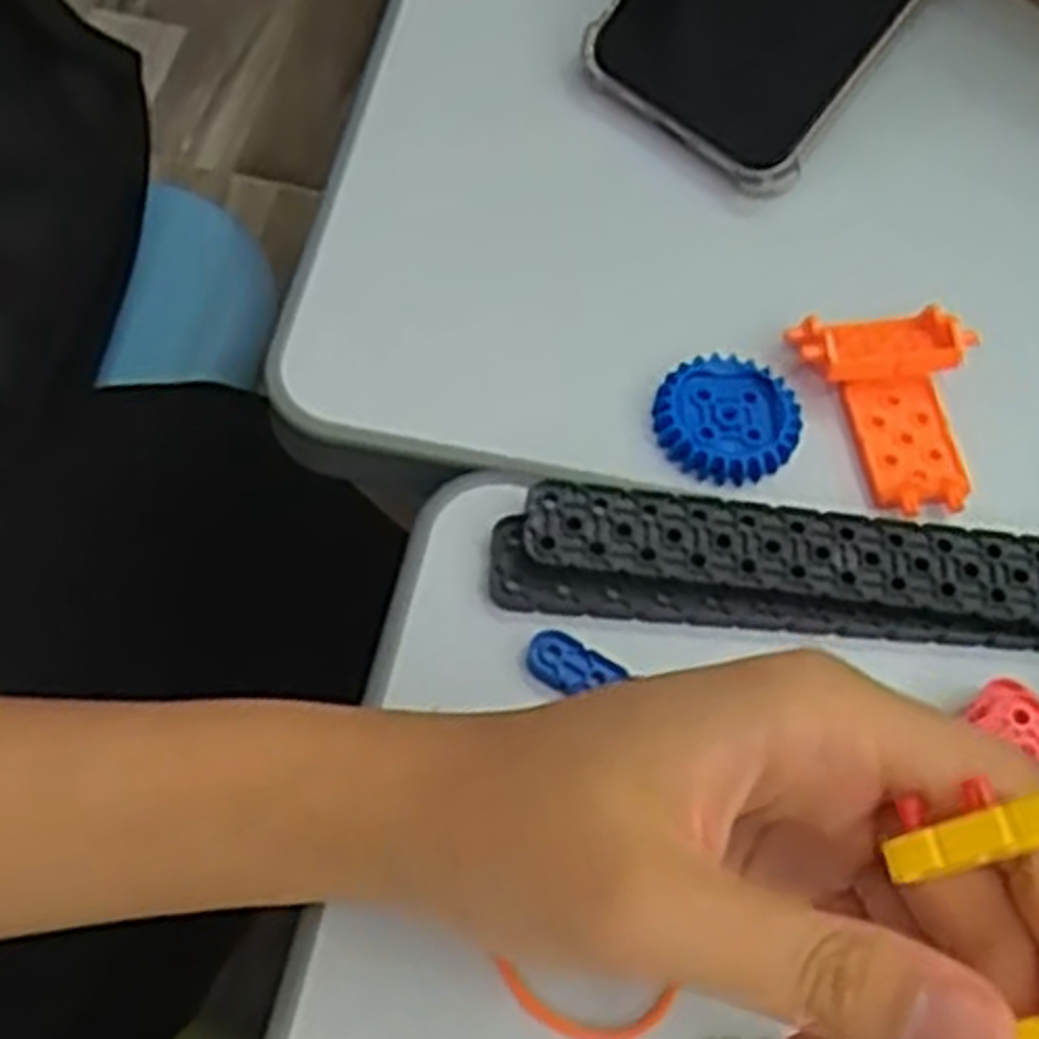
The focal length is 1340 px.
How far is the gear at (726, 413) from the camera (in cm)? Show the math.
Opposite edges: (650, 421), (803, 421)
Physical span ≈ 4.2 cm
Apparent span = 803 - 650 = 153 px
Depth = focal length * physical span / apparent span = 1340 * 4.2 / 153 = 36.8 cm
